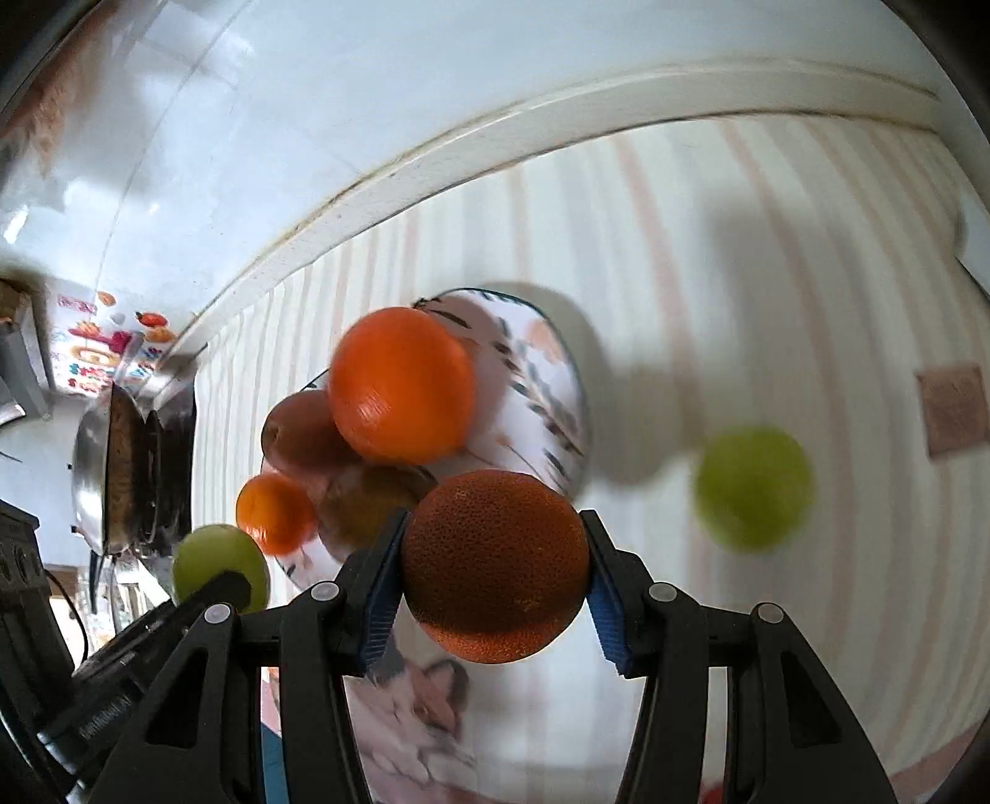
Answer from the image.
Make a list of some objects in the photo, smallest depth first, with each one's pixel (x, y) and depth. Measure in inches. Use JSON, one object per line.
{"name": "green fruit", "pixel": [754, 486], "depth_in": 4.3}
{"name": "brown kiwi", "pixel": [356, 508], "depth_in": 6.9}
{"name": "white floral plate", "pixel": [531, 417], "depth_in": 7.8}
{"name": "brown kiwi", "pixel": [300, 438], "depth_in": 8.2}

